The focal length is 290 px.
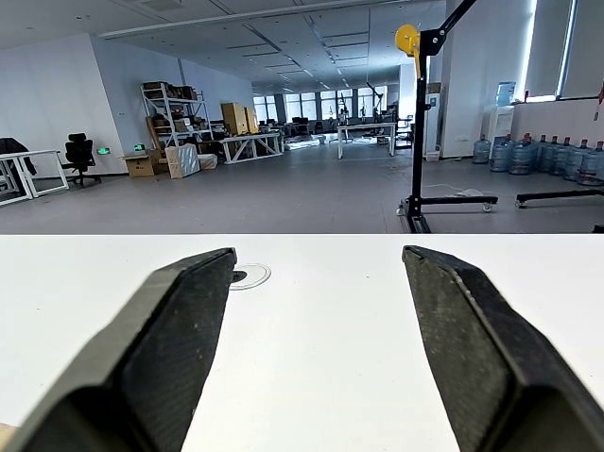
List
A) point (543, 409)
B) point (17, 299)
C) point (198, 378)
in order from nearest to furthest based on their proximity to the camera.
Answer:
point (543, 409)
point (198, 378)
point (17, 299)

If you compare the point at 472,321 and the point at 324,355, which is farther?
the point at 324,355

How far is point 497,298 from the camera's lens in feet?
0.193

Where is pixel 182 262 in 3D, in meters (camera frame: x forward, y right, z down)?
(0.078, -0.032, 0.010)

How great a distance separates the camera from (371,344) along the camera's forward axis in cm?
21.2

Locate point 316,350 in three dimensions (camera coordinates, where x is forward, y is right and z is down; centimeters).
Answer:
(21.1, 1.1, 9.4)

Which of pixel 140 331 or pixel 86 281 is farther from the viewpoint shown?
pixel 86 281

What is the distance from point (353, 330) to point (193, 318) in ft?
0.598

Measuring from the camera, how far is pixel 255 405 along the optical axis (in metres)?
0.176

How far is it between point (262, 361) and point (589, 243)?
0.382 meters

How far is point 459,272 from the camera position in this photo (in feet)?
0.217

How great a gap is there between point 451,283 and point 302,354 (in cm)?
17.0

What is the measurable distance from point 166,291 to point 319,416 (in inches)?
5.80

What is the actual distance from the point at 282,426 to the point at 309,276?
16.0 cm

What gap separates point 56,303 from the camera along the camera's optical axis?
1.009 feet

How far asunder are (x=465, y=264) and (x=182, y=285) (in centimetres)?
6.8

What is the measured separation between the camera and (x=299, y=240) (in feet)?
1.305

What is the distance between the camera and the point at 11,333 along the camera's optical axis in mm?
267

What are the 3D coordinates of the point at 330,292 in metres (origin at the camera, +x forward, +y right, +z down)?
(0.277, 0.028, 0.066)

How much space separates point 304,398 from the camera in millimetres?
177

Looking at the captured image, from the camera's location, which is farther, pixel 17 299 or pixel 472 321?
pixel 17 299

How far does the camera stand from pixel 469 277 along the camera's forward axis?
64 mm

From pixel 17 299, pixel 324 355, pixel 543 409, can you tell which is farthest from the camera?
pixel 17 299
